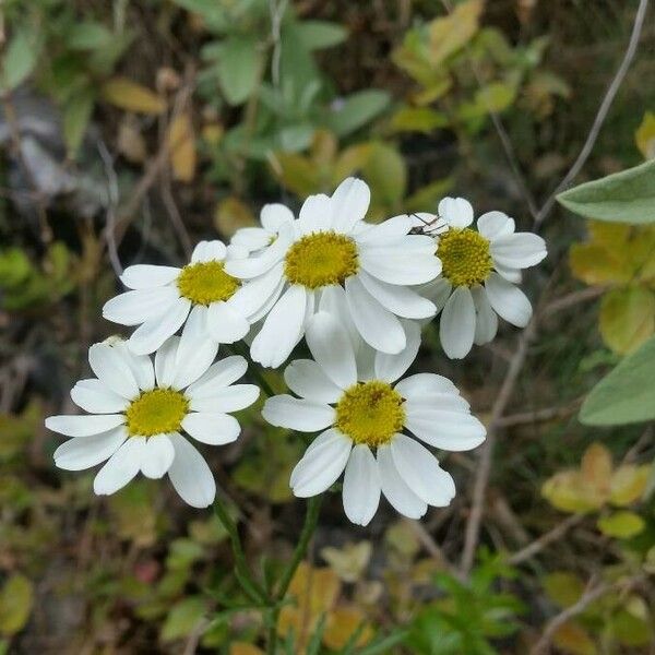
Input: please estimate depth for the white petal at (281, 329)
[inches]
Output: 7.3 in.
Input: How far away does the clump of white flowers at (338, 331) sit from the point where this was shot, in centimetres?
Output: 18.5 cm.
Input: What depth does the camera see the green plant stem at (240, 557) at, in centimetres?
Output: 20.9 cm.
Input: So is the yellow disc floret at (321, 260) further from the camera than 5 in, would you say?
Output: Yep.
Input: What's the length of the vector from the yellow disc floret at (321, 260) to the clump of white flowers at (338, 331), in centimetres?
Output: 1.2 cm.
